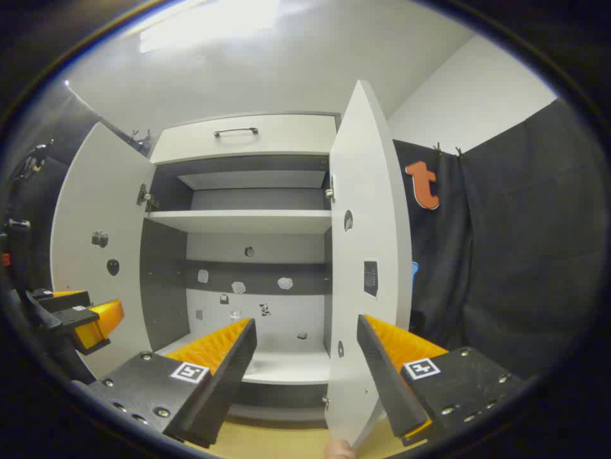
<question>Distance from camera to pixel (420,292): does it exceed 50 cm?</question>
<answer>Yes.</answer>
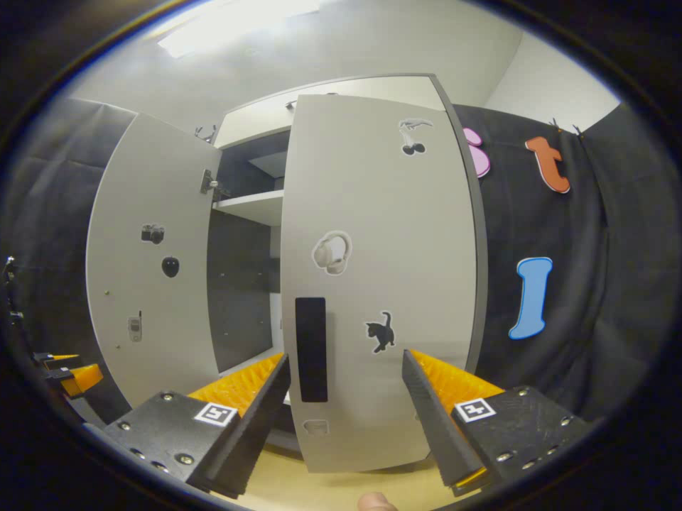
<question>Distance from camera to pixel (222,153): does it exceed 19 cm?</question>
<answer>Yes.</answer>
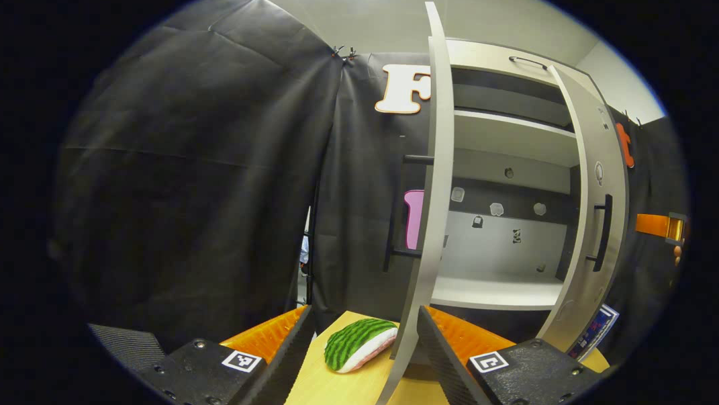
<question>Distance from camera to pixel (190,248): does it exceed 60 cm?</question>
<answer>No.</answer>
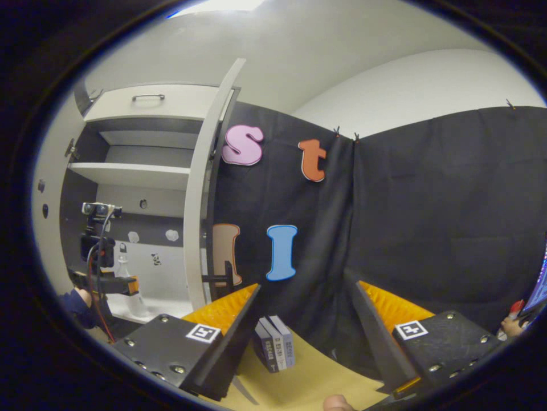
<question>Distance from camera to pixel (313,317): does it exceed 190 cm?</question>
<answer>No.</answer>
